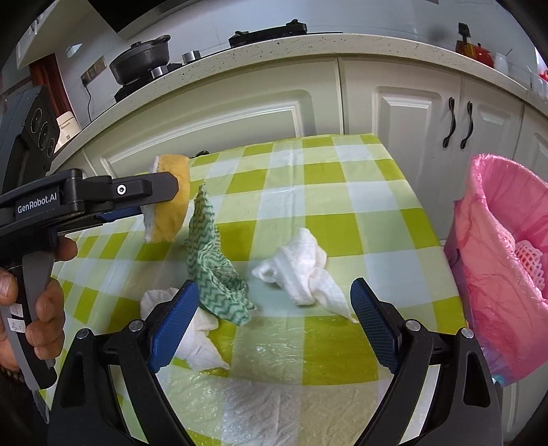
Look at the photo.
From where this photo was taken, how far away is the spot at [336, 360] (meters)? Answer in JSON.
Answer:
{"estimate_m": 0.130}
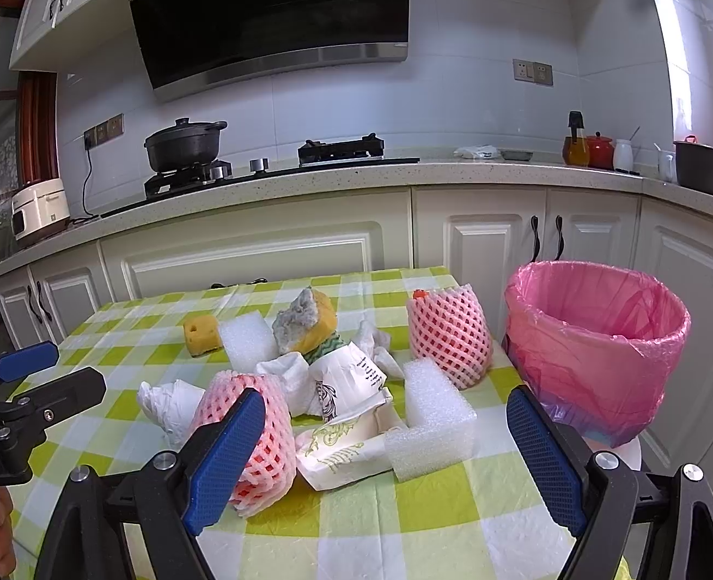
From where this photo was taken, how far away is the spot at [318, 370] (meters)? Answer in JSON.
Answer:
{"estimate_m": 0.281}
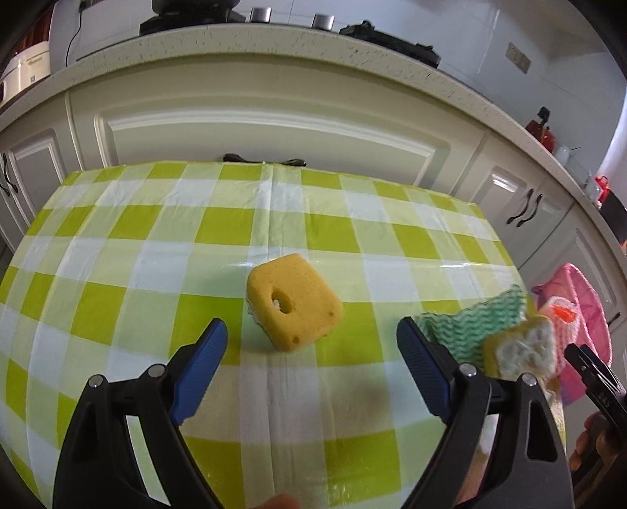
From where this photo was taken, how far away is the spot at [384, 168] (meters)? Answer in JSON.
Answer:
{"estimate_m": 0.380}
